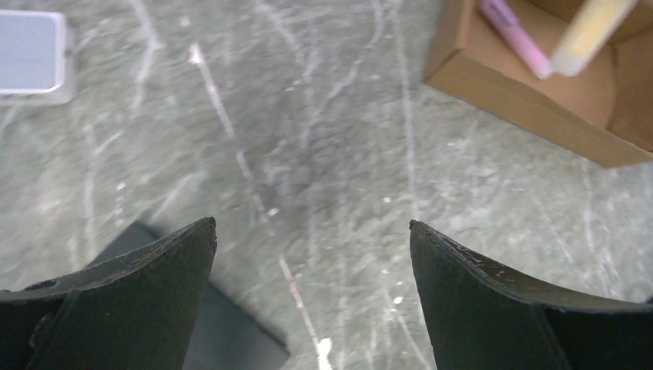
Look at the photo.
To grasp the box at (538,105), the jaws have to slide right.
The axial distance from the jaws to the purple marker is 317 millimetres.
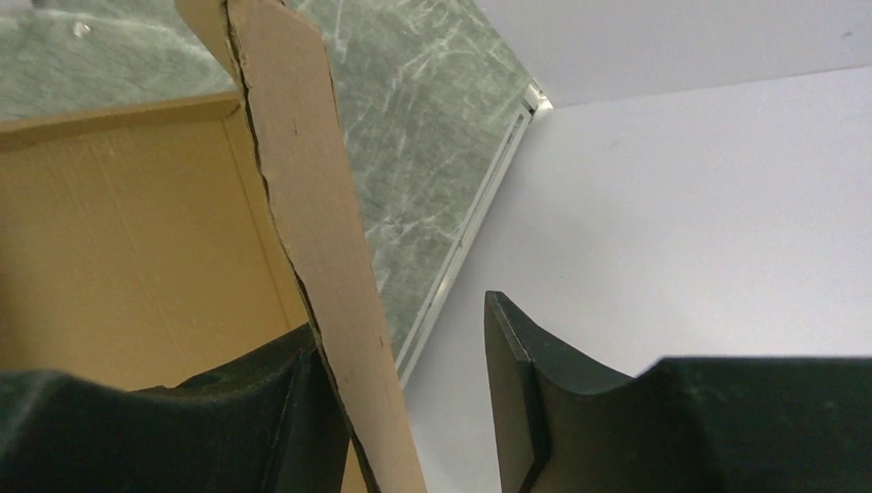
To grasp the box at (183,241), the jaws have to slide left.
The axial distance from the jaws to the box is 125 millimetres.
